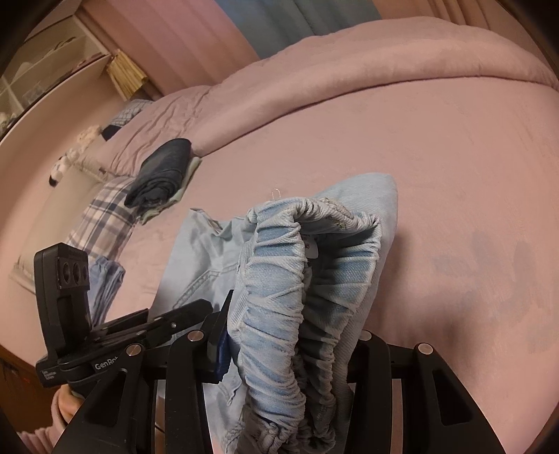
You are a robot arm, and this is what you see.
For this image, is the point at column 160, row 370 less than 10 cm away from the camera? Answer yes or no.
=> Yes.
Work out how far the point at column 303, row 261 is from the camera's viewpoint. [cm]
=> 6.6 cm.
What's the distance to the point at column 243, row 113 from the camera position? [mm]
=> 446 mm.
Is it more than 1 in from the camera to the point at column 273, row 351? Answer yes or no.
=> Yes.
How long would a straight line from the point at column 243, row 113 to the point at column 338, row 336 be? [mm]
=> 512 mm.
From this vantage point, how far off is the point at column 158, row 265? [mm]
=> 359 mm.
